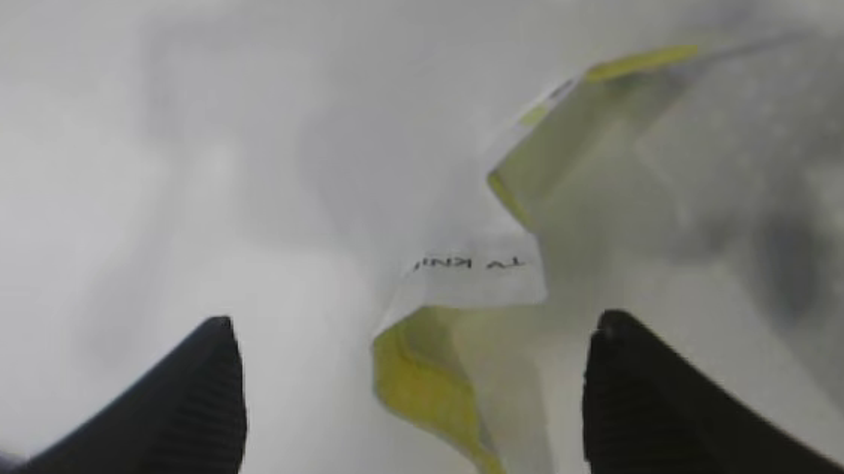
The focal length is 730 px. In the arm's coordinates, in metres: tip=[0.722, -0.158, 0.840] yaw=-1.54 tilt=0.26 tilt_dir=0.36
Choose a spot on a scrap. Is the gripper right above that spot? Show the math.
Scrap: pixel (482, 274)
Spot straight below the gripper: (421, 263)
Error right in the picture ≈ 0.014 m
Error up in the picture ≈ -0.003 m
Picture right, in the arm's axes = (cos(yaw), sin(yaw)) = (cos(-1.54), sin(-1.54)) = (0.031, -1.000)
Picture up, in the arm's axes = (-sin(yaw), cos(yaw)) = (1.000, 0.031)
Move = error right × picture right + error up × picture up = 0.014 × (0.031, -1.000) + (-0.003) × (1.000, 0.031) = (-0.003, -0.014) m
Target = tip + move = (0.722, -0.158) + (-0.003, -0.014) = (0.719, -0.172) m
Distance to move = √((-0.003)² + (-0.014)²) = 0.014 m
Lined up (within 0.02 m)? 0.014 < 0.02, so yes
